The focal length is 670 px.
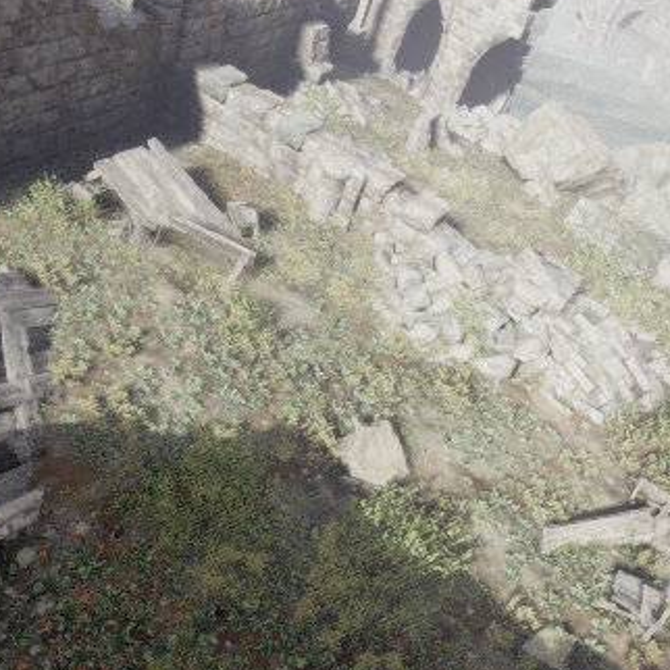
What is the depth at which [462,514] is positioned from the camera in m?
9.79

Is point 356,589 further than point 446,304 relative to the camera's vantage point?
No

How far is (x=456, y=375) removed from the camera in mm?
11870

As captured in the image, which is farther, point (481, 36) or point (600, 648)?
point (481, 36)

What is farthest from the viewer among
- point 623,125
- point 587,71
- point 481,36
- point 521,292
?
point 587,71

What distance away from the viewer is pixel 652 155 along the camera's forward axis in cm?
2868

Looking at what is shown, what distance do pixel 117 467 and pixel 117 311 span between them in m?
3.21

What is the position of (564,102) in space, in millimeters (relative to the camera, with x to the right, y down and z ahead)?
(11751, -12088, 35939)

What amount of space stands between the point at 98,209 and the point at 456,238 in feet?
24.3

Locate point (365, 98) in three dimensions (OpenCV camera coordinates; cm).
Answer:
(83, -726, 2061)

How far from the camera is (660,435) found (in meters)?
11.5

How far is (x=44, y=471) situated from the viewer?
27.9ft

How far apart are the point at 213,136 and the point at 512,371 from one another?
29.4 ft

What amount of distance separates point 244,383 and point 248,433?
1.01 metres

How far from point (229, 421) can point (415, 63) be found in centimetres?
2119

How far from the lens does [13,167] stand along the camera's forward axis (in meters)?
13.2

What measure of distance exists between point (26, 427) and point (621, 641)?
330 inches

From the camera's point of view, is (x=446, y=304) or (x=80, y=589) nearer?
(x=80, y=589)

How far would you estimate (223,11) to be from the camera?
15.3 meters

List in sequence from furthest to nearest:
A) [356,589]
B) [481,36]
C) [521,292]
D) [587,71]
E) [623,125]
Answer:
[587,71]
[623,125]
[481,36]
[521,292]
[356,589]

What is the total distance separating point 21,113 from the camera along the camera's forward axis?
495 inches

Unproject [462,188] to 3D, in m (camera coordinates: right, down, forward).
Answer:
(3.15, -3.72, 17.25)

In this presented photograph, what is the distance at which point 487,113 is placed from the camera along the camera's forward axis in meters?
22.3
